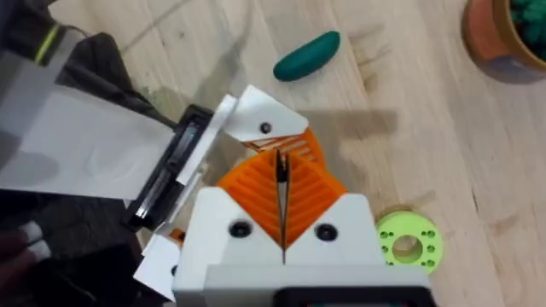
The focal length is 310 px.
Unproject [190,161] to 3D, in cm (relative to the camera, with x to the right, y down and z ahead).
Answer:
(-6.0, 0.9, 21.6)

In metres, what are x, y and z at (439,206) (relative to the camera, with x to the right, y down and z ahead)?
(0.212, 0.075, 0.405)

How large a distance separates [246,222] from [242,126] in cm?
12.0

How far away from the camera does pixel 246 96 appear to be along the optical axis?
8.91 inches

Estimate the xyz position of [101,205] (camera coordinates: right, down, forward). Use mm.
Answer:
(-756, 245, 1343)

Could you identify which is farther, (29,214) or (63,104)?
(29,214)

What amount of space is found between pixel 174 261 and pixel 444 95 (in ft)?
1.181

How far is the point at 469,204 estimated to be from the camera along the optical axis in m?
0.402

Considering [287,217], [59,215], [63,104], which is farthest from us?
[59,215]

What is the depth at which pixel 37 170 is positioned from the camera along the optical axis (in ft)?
0.510

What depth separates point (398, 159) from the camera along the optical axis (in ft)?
1.318

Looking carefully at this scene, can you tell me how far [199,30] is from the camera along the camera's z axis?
1.311 ft

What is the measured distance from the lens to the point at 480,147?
1.292 feet

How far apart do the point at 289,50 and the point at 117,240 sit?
4.302 ft

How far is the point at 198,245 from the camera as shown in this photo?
0.109 m

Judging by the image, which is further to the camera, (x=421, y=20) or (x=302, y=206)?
(x=421, y=20)

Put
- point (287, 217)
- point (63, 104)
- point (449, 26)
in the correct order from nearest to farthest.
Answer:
point (287, 217), point (63, 104), point (449, 26)

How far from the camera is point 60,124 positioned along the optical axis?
15.7 cm

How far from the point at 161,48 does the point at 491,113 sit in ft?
1.400

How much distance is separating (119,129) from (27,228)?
5.115 ft

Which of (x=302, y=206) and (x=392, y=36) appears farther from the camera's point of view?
(x=392, y=36)

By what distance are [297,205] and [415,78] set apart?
1.067ft

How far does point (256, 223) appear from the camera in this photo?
4.59 inches
